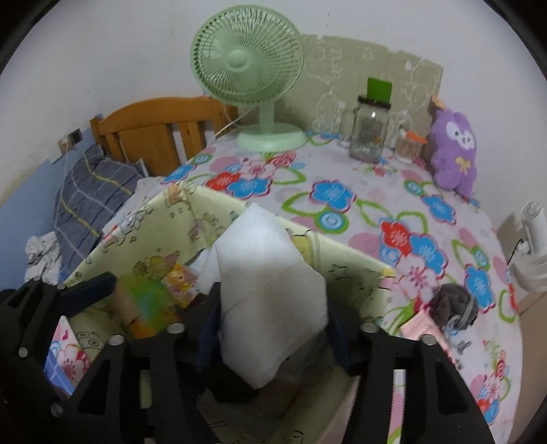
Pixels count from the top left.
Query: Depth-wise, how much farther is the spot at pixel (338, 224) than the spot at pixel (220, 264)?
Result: 16.2 centimetres.
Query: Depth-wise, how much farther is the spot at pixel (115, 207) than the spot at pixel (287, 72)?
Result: 36.1 centimetres.
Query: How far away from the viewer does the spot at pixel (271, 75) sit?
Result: 28.8 centimetres.
